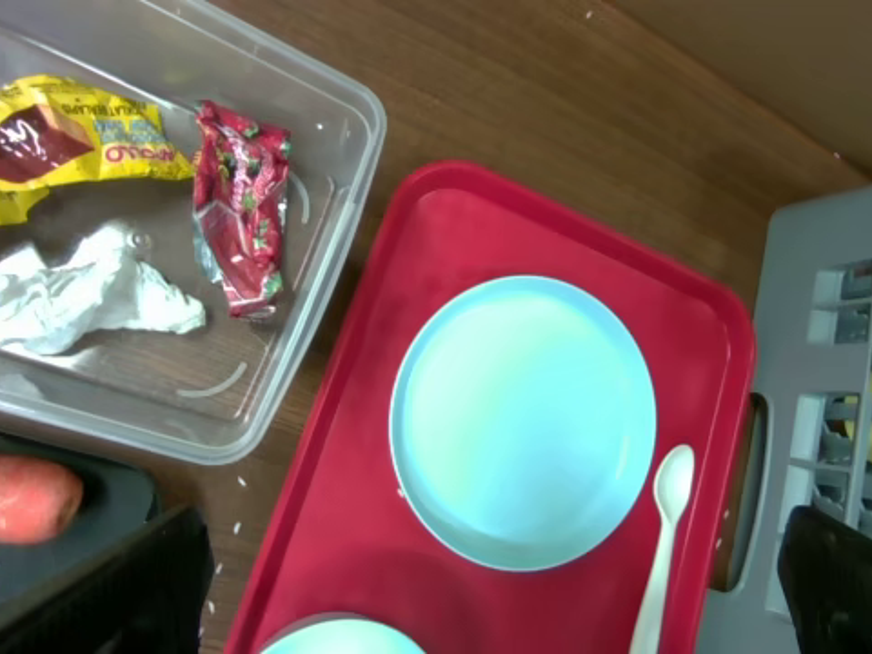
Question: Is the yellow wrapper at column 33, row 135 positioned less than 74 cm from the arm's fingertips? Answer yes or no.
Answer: yes

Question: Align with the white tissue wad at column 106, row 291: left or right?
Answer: With respect to the fingers, the white tissue wad at column 106, row 291 is located on the left.

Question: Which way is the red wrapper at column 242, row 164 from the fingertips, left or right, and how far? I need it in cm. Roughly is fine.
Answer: To line the gripper up with the red wrapper at column 242, row 164, it needs to move 14 cm to the left.

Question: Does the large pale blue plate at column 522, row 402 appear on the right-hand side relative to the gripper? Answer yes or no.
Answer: yes

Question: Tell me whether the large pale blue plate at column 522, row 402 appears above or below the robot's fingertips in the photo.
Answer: In the photo, the large pale blue plate at column 522, row 402 is above the robot's fingertips.

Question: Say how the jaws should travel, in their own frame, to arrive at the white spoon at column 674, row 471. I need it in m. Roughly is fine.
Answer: The fingertips will meet the white spoon at column 674, row 471 after a gripper-frame move of 0.13 m to the right, 0.21 m down and 0.27 m forward.

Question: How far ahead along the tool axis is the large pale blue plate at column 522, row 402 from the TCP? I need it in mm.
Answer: The forward distance from the fingertips along the tool axis to the large pale blue plate at column 522, row 402 is 261 mm.

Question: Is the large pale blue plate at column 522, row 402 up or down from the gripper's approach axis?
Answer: In the tool frame, the vertical direction toward the large pale blue plate at column 522, row 402 is down.

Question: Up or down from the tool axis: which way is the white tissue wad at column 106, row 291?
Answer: In the gripper's frame, pointing straight at the white tissue wad at column 106, row 291 requires the gripper to move down.

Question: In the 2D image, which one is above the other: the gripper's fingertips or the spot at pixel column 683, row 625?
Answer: In the 2D image, the gripper's fingertips are above the spot at pixel column 683, row 625.

